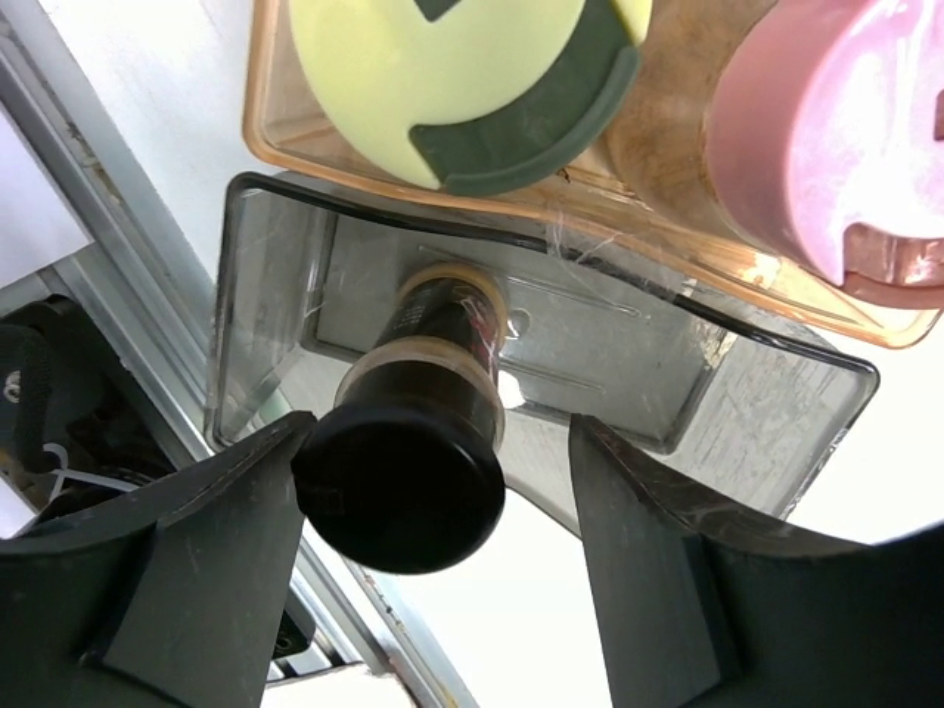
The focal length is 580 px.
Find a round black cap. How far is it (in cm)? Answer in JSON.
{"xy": [398, 483], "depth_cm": 10.9}
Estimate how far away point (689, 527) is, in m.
0.076
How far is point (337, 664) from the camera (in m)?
0.302
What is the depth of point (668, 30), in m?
0.161
